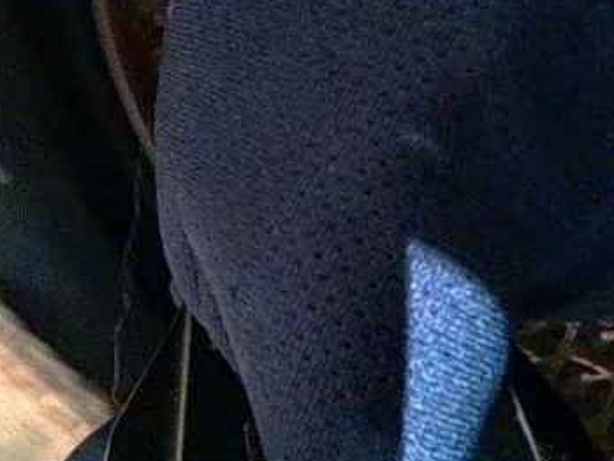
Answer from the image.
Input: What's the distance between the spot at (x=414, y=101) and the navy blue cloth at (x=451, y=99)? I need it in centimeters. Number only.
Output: 0.3
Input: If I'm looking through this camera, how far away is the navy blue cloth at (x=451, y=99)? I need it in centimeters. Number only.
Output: 6.4
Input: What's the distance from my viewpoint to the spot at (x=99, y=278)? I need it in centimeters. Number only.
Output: 22.0
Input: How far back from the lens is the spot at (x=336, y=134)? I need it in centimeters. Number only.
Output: 6.8
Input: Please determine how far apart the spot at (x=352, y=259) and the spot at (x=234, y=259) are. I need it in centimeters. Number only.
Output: 1.5
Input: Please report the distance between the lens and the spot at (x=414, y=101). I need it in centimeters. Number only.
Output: 6.5
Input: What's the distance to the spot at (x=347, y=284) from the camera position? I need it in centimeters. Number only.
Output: 6.7
